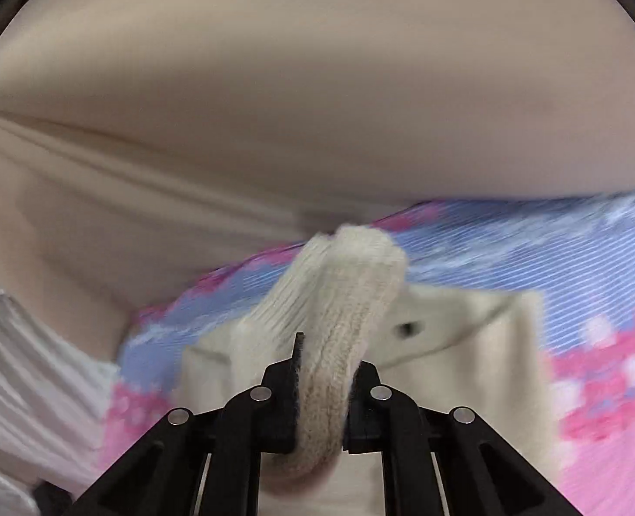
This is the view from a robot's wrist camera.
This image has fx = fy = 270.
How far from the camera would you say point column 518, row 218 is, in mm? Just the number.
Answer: 262
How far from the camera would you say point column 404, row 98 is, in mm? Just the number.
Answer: 163
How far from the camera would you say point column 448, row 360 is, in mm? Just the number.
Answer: 205
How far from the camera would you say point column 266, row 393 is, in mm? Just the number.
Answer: 73
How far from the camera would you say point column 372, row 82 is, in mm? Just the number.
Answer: 155
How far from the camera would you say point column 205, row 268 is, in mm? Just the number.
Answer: 466
